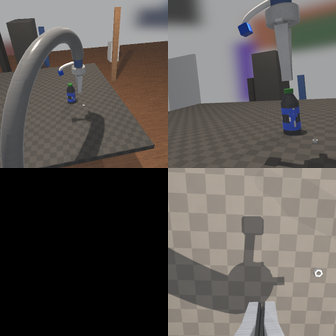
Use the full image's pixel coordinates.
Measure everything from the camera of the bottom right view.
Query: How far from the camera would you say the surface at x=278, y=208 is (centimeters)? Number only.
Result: 27.7
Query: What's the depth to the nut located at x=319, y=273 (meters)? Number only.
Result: 0.300
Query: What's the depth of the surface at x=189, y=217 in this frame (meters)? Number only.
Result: 0.294
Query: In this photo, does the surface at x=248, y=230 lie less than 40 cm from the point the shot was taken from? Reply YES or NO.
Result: YES
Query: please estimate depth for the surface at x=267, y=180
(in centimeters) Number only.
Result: 26.6
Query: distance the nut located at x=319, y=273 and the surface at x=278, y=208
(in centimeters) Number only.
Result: 13.9
